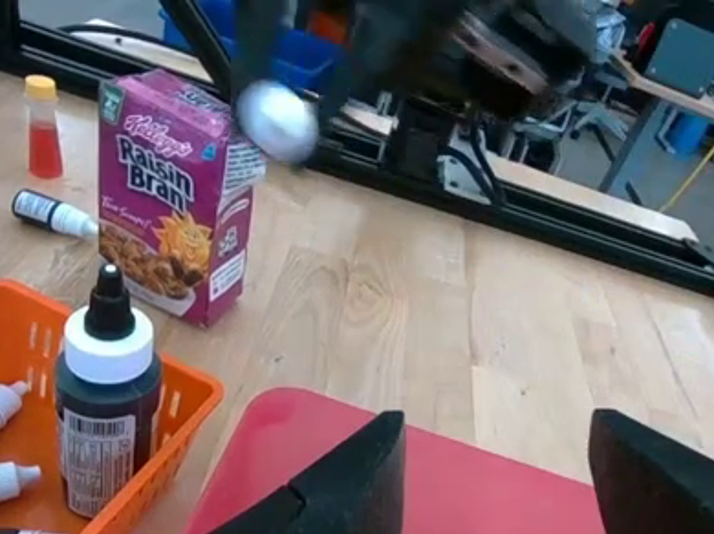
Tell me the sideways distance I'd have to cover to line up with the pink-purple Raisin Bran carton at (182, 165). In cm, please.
left 13.5

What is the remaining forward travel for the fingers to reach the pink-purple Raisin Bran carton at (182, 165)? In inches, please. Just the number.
7.8

